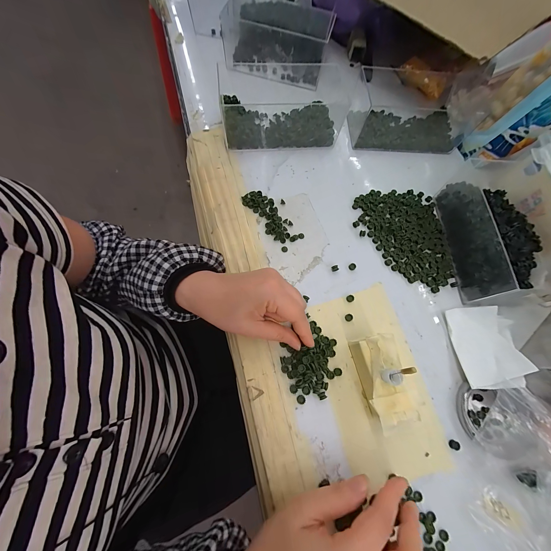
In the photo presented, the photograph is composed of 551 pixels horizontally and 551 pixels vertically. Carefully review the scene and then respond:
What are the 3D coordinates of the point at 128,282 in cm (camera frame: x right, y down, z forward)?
(-15.7, 0.7, 25.1)

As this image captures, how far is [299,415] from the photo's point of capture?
0.25 m

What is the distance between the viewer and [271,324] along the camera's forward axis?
23.5 centimetres

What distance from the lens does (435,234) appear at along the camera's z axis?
1.087 ft

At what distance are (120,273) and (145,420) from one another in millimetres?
171

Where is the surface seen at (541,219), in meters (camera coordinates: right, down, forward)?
(0.337, -0.071, 0.298)

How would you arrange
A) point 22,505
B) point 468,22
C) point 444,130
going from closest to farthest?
point 22,505, point 444,130, point 468,22

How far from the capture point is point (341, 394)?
0.26 m

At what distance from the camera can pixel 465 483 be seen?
233mm

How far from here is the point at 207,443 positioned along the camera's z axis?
37.8 centimetres

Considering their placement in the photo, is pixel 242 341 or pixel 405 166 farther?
pixel 405 166

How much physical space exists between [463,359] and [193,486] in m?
0.40

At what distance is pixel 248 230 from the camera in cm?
31.5

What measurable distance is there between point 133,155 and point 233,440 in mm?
1646

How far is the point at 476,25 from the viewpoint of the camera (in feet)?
2.91

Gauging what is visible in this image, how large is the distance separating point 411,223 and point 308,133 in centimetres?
20.5

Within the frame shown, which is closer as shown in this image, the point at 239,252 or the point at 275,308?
the point at 275,308

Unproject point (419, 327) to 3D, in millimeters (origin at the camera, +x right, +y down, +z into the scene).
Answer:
(178, 65, 290)

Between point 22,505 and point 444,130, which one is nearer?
point 22,505

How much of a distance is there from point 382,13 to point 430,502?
75.5cm

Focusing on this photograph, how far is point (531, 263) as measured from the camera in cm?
28.6

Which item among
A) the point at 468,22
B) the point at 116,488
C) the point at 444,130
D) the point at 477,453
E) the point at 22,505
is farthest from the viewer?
the point at 468,22
